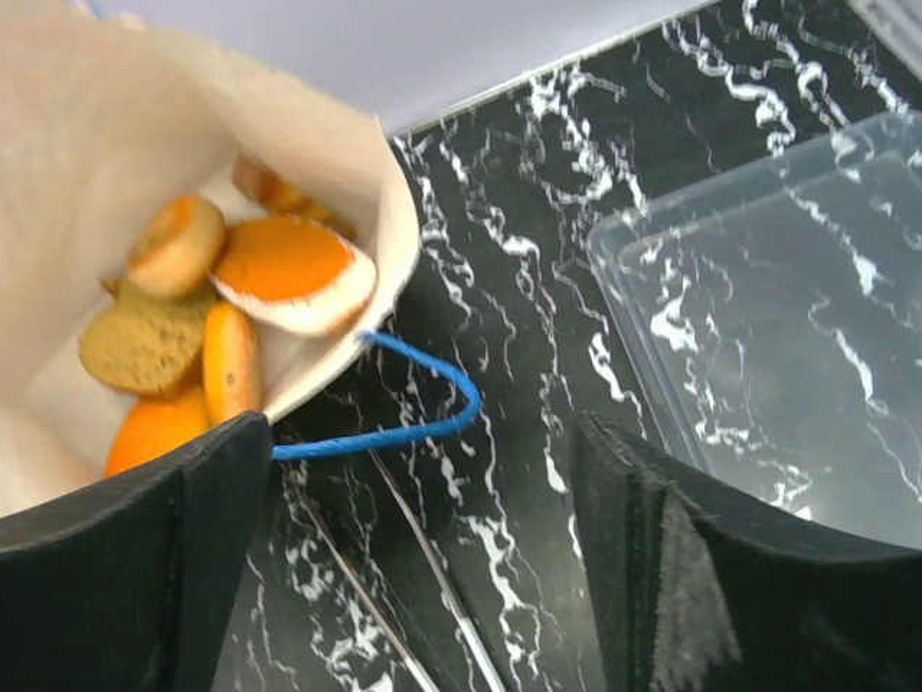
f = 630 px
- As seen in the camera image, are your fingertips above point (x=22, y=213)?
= no
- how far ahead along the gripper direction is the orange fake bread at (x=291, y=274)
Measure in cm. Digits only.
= 21.3
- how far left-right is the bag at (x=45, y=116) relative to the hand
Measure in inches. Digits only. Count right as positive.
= -9.5
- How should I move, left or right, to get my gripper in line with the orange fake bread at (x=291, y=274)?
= left
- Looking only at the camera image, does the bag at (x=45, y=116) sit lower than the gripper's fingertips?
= no
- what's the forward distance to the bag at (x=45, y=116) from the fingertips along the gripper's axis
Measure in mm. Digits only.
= 282
